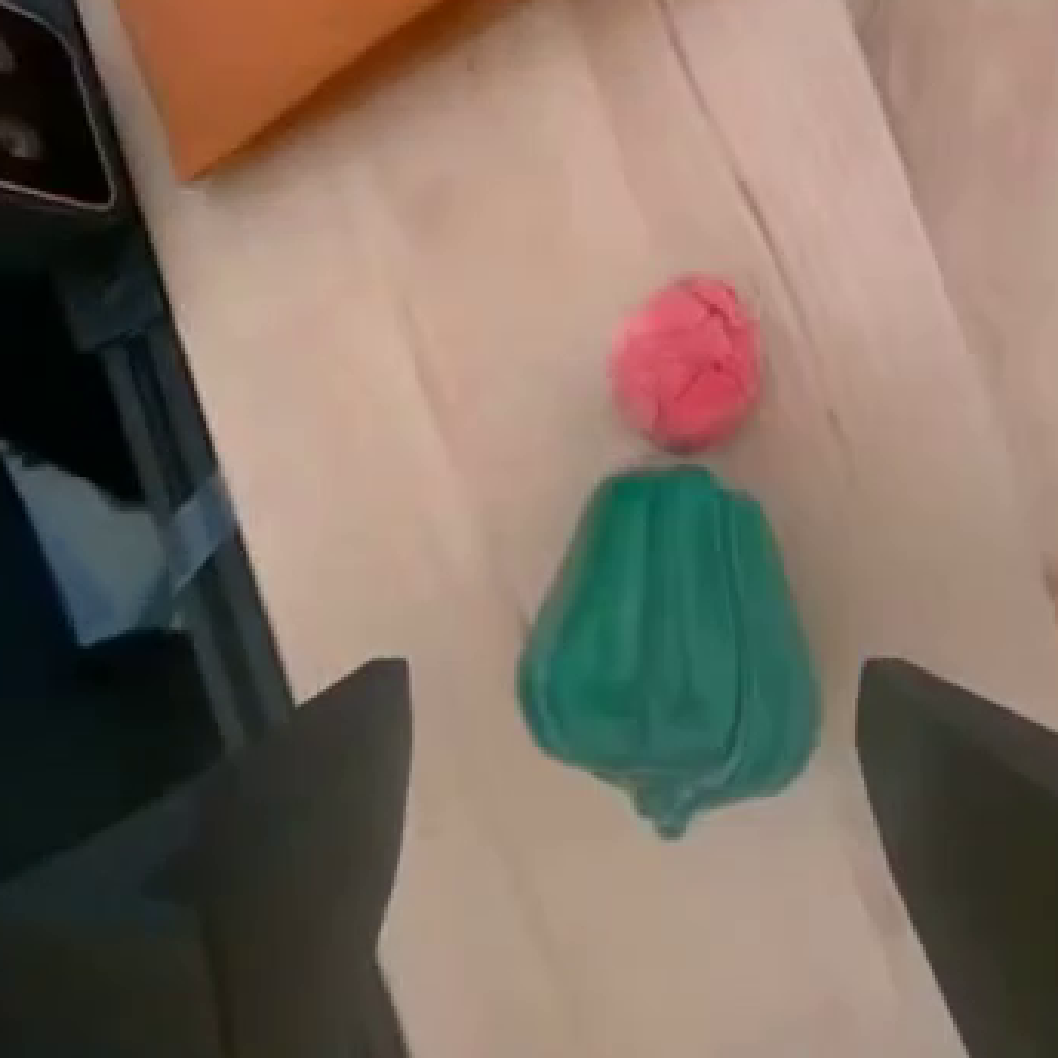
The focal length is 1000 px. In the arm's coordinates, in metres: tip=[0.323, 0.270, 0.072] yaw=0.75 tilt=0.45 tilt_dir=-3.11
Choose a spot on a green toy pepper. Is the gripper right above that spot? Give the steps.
Green toy pepper: pixel (672, 659)
Spot straight below the gripper: (728, 624)
Gap right in the picture ≈ -0.008 m
Gap up in the picture ≈ -0.005 m
Picture right, in the arm's axes = (cos(yaw), sin(yaw)) = (cos(0.75), sin(0.75)) = (0.732, 0.682)
Picture up, in the arm's axes = (-sin(yaw), cos(yaw)) = (-0.682, 0.732)
Move = gap right × picture right + gap up × picture up = -0.008 × (0.732, 0.682) + (-0.005) × (-0.682, 0.732) = (-0.002, -0.009) m
Target = tip + move = (0.323, 0.270) + (-0.002, -0.009) = (0.321, 0.261) m
Distance to move = √((-0.002)² + (-0.009)²) = 0.009 m
Lined up (within 0.02 m)? 0.009 < 0.02, so yes
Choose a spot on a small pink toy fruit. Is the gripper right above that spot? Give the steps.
Small pink toy fruit: pixel (684, 364)
Spot straight below the gripper: (728, 624)
Gap right in the picture ≈ -0.012 m
Gap up in the picture ≈ 0.041 m
Picture right, in the arm's axes = (cos(yaw), sin(yaw)) = (cos(0.75), sin(0.75)) = (0.732, 0.682)
Picture up, in the arm's axes = (-sin(yaw), cos(yaw)) = (-0.682, 0.732)
Move = gap right × picture right + gap up × picture up = -0.012 × (0.732, 0.682) + 0.041 × (-0.682, 0.732) = (-0.037, 0.022) m
Target = tip + move = (0.323, 0.270) + (-0.037, 0.022) = (0.286, 0.292) m
Distance to move = √((-0.037)² + 0.022²) = 0.043 m
Lined up (within 0.02 m)? 0.043 ≥ 0.02, so no
